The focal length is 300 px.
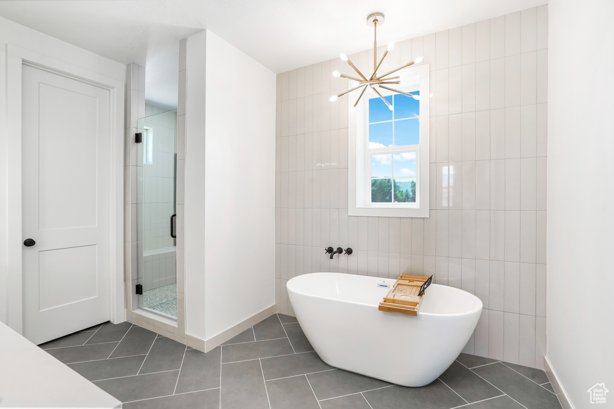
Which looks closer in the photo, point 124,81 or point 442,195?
point 442,195

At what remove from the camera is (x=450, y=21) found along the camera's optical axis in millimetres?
2268

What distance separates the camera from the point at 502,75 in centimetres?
220

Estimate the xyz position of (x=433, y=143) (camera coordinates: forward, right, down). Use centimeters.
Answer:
(243, 102, -49)

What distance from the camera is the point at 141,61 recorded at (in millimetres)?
2910

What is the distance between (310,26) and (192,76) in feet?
3.36

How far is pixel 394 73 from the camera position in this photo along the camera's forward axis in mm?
2594

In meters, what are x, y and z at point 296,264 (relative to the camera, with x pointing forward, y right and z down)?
(3.08, -0.11, 0.62)

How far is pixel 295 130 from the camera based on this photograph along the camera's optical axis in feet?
10.1

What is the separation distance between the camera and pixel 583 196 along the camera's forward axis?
1.50m

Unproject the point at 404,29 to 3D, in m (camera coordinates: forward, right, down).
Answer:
(2.36, 0.76, -1.37)

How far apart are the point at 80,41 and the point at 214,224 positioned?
6.24ft

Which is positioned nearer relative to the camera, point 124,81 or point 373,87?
point 373,87

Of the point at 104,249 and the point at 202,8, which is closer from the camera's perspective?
the point at 202,8

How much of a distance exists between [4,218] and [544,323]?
3922 millimetres

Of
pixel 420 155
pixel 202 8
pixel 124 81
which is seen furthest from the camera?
pixel 124 81

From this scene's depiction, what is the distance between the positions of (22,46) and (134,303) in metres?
2.29

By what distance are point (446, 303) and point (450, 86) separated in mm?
1668

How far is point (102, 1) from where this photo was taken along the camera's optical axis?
2.02 meters

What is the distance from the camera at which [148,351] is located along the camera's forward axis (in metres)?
2.37

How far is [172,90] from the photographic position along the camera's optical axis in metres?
3.59

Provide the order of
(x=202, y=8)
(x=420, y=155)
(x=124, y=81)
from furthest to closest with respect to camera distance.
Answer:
(x=124, y=81) → (x=420, y=155) → (x=202, y=8)

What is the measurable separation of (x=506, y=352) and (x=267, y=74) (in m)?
3.17
